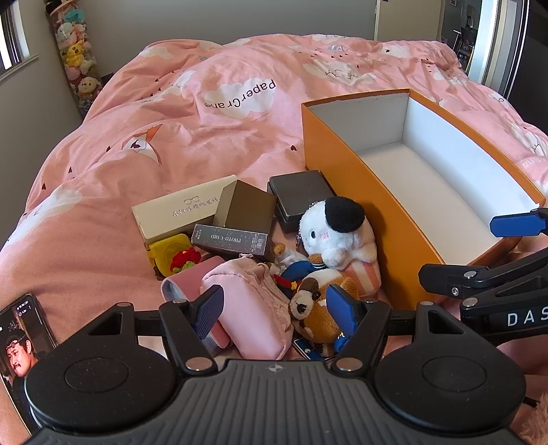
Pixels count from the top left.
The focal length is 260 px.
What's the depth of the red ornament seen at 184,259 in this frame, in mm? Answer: roughly 257 mm
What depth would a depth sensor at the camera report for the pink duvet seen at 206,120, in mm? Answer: roughly 491 mm
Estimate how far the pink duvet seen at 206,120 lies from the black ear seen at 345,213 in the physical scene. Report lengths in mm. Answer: roughly 399 mm
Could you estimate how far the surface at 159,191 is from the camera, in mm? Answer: roughly 333 mm
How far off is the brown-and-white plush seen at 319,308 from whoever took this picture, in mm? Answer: roughly 206 mm
